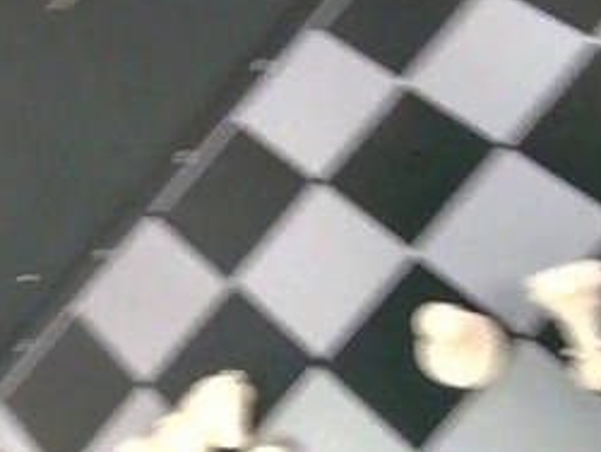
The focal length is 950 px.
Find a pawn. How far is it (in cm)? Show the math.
Pixel: (462, 349)
Edge pixels: (414, 346), (508, 346)
Apparent size = 508 − 414 = 94 px
Real size ≈ 1.9 cm
Depth = focal length × real size / apparent size = 950 × 1.9 / 94 = 19.2 cm
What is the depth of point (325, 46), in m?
0.241
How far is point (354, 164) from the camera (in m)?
0.225
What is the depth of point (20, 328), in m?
0.250
